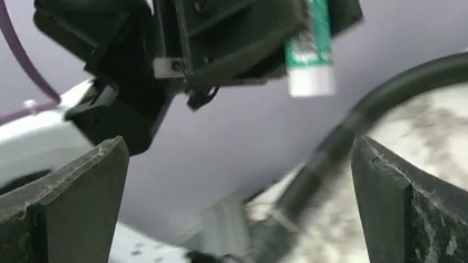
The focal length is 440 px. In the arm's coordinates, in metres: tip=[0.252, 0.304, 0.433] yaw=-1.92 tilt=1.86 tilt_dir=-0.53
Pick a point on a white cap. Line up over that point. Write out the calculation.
White cap: at (314, 80)
Going straight down, the gripper lands: below the image
Error right in the image ~ 0.028 m
Error up in the image ~ 0.039 m
Image right, in the arm's axes = (cos(yaw), sin(yaw)) = (cos(-1.92), sin(-1.92)) = (-0.342, -0.940)
Image up, in the arm's axes = (-sin(yaw), cos(yaw)) = (0.940, -0.342)
Move = error right * image right + error up * image up = 0.028 * (-0.342, -0.940) + 0.039 * (0.940, -0.342) = (0.027, -0.040) m
New position = tip + move = (0.252, 0.304) + (0.027, -0.040) = (0.279, 0.264) m
Length of the move = sqrt(0.027**2 + (-0.040)**2) = 0.048 m
Already lined up (within 0.02 m)? 0.048 >= 0.02, so no
